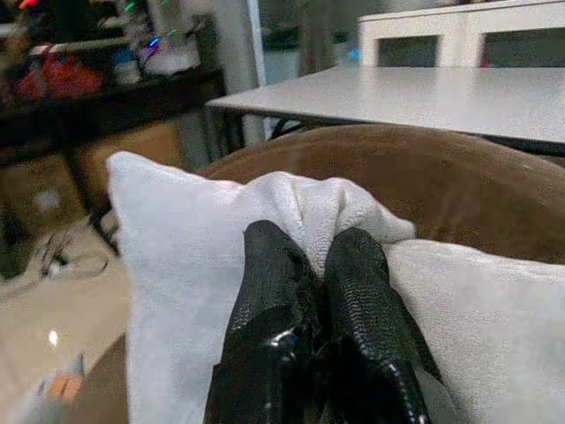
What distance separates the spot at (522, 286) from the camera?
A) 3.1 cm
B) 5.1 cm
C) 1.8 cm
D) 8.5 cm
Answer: D)
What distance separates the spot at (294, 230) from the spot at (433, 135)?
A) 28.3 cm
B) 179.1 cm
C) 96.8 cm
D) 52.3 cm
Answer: D)
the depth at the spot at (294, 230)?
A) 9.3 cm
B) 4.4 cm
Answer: A)
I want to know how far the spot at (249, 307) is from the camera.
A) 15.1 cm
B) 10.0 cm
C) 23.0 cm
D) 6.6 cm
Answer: D)
